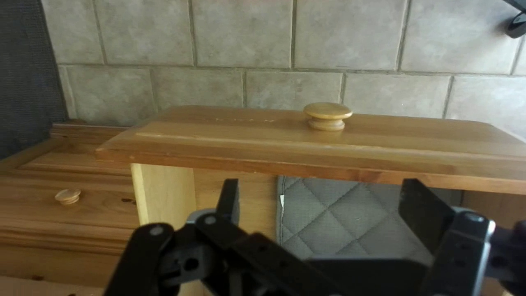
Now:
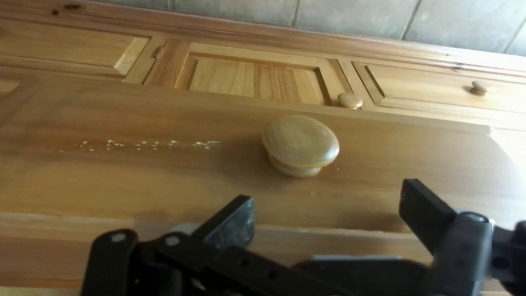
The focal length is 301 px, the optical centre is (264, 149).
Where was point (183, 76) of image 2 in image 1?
hidden
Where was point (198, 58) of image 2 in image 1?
hidden
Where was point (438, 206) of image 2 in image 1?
on the gripper
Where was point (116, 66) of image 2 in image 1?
hidden
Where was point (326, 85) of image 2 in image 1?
hidden
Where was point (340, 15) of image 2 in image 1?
hidden
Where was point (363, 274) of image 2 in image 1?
on the gripper
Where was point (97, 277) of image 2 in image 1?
on the gripper
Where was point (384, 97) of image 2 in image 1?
hidden
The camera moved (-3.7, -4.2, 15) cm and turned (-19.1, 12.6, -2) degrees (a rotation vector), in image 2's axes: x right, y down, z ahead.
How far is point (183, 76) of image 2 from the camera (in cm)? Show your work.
In image 1: hidden, so can't triangulate
Depth by eye ≈ 53.6 cm
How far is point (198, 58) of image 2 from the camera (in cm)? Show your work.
In image 1: hidden, so can't triangulate
Depth by eye ≈ 59.5 cm
